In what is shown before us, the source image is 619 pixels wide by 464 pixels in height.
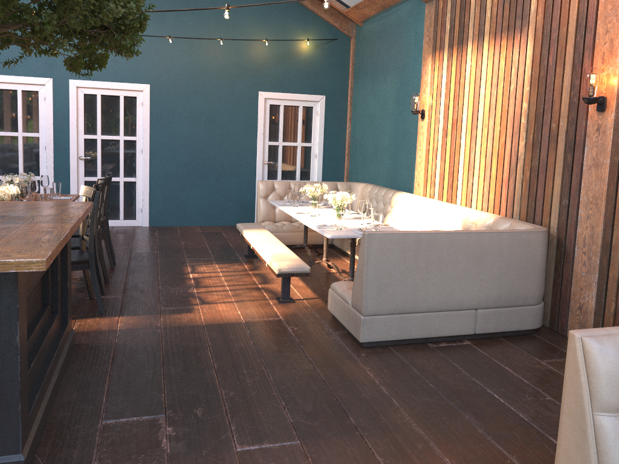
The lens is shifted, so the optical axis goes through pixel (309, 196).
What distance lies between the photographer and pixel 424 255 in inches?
155

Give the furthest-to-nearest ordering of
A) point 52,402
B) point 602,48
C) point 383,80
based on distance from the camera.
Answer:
point 383,80 → point 602,48 → point 52,402

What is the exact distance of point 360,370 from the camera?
3.52 metres

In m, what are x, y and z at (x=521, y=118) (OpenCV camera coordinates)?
(1.92, -0.70, 4.82)

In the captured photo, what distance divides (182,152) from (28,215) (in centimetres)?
545

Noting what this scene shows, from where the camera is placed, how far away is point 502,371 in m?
3.59

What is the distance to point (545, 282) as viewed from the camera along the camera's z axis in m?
4.52

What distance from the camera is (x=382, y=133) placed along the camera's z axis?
7.87 meters

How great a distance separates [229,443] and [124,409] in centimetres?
67

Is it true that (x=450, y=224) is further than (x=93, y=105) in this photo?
No

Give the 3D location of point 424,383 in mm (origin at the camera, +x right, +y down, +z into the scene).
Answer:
(727, 1184, 3377)

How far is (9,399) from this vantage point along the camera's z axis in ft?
7.40

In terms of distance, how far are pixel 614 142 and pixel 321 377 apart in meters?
2.66

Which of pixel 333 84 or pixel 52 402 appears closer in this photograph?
pixel 52 402

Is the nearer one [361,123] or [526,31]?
[526,31]

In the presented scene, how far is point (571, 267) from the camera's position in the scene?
4.25 meters

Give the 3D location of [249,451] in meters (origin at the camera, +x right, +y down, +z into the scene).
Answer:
(-0.29, 1.23, 2.58)

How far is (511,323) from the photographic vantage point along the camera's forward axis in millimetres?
4219

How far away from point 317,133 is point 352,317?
5.45 m

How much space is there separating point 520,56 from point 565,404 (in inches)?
144

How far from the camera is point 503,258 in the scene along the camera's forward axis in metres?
4.13

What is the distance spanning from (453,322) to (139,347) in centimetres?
231

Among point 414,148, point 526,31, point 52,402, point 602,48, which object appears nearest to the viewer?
point 52,402
